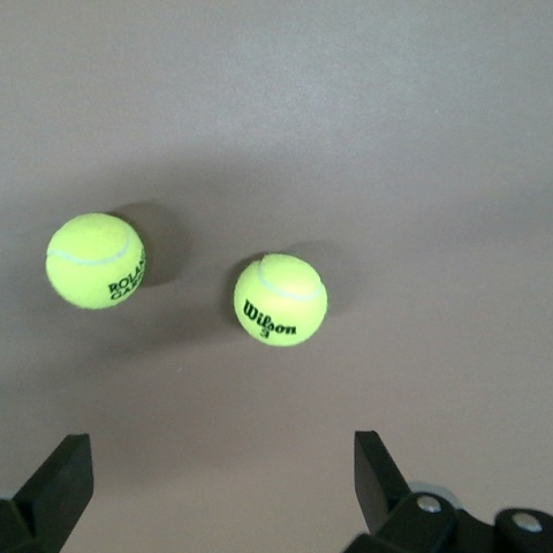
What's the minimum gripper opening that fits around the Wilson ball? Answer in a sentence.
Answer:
The width across the Wilson ball works out to 67 mm.
